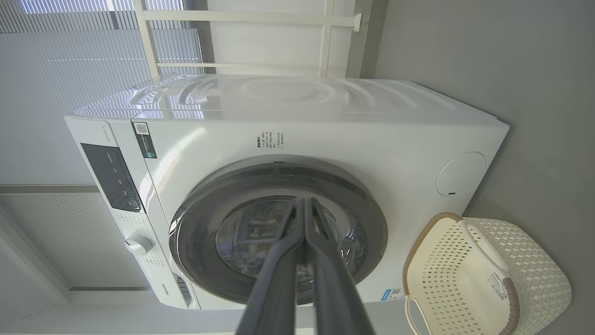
How much distance lies between the surface at (315, 89) and the surface at (380, 119), point to point? A rough figure will do.
9 inches

In this picture, how far from the camera is the surface at (248, 270)? A rough figure will do.
23 inches

Compute the depth of the surface at (380, 119) in camera coordinates. A rough figure will do.
15 inches

From this vantage point, how far off is the surface at (441, 19)? A rough figure will do.
24 inches

Is it the case that the surface at (386, 84) is closer to the camera than the surface at (541, 78)? Answer yes or no.
no

The surface at (88, 270) and the surface at (315, 89): which one is nearer to the camera?
the surface at (315, 89)

